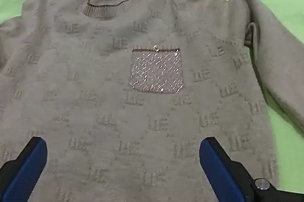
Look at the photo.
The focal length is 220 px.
distance from camera to the sparkly chest pocket at (156, 70)?
A: 27 centimeters
B: 19 centimeters
Answer: A
need width of the sparkly chest pocket at (156, 70)
A: 7 centimeters
B: 14 centimeters
C: 29 centimeters
D: 3 centimeters
Answer: A
Say the depth of the small beige knit sweater at (125, 95).
A: 26 centimeters
B: 38 centimeters
C: 55 centimeters
D: 18 centimeters
Answer: A
In the actual world, the sparkly chest pocket at (156, 70) is how far from the small beige knit sweater at (125, 95)?
A: 5 centimeters
B: 4 centimeters
Answer: A
